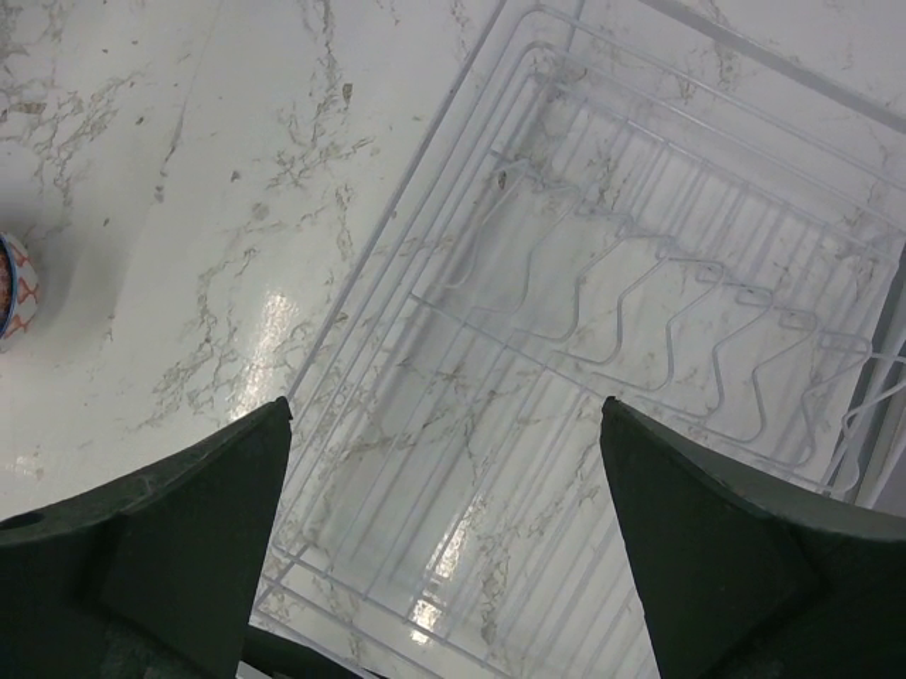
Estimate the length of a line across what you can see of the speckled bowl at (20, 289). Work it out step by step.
Physical span ~ 6.1 cm
Opposite edges: (19, 242), (19, 334)
Apparent span = 334 - 242 = 92 px
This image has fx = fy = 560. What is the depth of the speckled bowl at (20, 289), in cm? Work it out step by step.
Distance from the camera = focal length * physical span / apparent span = 560 * 6.1 / 92 = 37.1 cm
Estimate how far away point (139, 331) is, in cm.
40.0
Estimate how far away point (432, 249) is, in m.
0.387
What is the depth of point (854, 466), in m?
0.379
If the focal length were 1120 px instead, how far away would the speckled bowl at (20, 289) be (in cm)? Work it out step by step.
Distance from the camera = focal length * physical span / apparent span = 1120 * 6.1 / 92 = 74.3 cm
